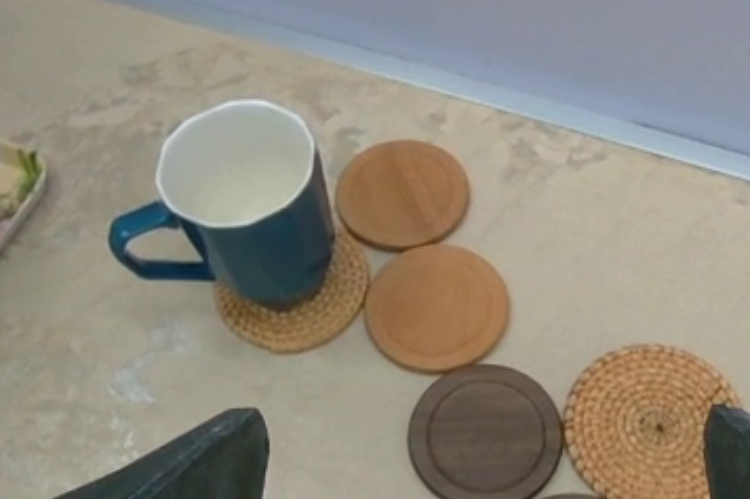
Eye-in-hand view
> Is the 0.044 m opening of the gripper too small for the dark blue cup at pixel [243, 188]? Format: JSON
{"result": true}
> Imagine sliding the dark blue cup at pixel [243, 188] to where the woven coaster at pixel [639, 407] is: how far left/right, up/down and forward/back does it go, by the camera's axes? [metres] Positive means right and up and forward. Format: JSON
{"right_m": 0.228, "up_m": -0.126, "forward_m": 0.027}
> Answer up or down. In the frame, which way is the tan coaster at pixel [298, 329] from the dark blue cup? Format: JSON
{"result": "down"}
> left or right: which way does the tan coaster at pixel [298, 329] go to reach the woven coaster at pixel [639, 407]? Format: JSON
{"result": "right"}
